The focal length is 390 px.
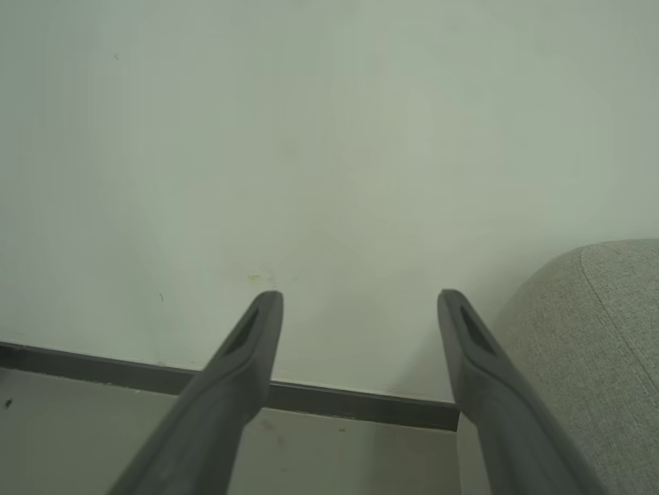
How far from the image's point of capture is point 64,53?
1.243ft

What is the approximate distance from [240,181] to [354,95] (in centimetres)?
13.3

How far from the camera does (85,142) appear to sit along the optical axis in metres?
0.414

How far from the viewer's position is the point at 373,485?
0.427m

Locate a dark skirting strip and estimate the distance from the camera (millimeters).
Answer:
[359, 405], 490 millimeters

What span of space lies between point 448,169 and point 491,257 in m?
0.096

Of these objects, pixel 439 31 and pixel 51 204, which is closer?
pixel 439 31

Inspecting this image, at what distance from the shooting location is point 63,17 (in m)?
0.364

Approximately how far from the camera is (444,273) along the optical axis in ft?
1.259

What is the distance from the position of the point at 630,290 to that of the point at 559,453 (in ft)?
0.677

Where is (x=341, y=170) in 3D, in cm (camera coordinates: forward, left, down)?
(36.4, -1.2, -6.8)

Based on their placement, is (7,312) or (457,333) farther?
(7,312)

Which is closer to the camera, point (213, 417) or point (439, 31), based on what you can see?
point (213, 417)

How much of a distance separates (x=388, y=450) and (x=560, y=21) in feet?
1.515

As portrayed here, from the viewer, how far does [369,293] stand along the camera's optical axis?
0.416 meters

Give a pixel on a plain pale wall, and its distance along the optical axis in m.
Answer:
[343, 134], 0.350 m

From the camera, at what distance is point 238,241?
425mm

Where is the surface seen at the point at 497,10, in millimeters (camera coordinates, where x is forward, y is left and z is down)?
(284, -119, -167)

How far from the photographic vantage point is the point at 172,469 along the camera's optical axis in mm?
63
